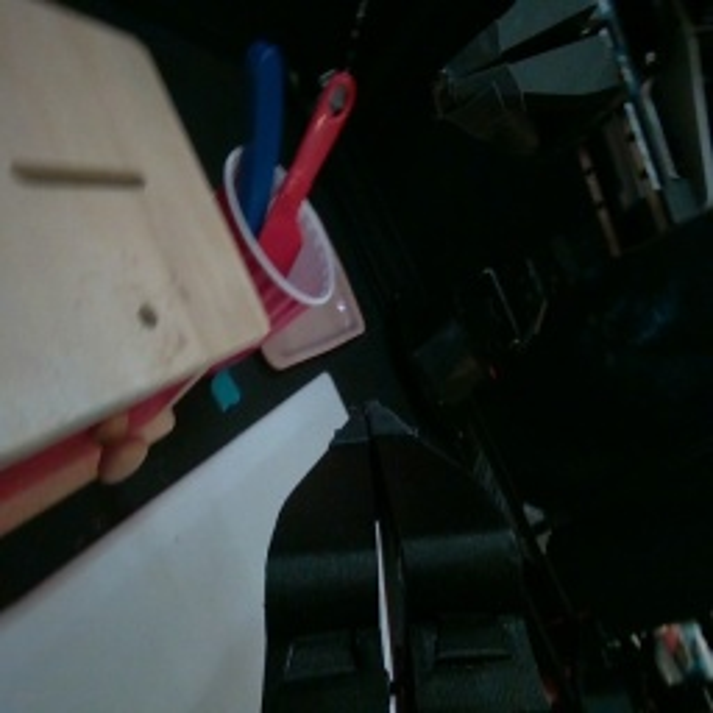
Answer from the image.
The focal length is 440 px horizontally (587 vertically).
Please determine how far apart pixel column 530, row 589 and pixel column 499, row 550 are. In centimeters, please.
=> 0.7 cm
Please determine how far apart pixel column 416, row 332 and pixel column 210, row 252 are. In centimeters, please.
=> 46.8 cm
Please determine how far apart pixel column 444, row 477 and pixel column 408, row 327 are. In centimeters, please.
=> 54.0 cm
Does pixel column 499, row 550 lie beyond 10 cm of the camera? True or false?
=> false
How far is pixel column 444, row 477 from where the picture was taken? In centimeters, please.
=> 9.4 cm
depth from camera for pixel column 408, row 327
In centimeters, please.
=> 62.9 cm
